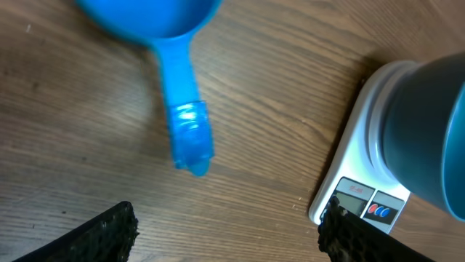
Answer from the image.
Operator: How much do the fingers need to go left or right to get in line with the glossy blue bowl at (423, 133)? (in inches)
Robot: right by 6.2
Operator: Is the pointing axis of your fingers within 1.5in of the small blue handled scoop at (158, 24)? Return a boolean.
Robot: false
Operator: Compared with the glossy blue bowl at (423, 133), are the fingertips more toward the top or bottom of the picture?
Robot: bottom
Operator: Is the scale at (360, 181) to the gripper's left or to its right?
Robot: right
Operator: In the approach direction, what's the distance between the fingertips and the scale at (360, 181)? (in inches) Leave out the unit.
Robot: 5.8
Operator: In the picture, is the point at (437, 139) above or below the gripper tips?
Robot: above
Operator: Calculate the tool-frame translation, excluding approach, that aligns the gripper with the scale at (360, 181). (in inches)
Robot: right by 5.8, down by 3.9
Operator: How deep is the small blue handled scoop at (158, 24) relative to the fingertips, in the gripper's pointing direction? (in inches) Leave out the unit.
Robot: 4.5
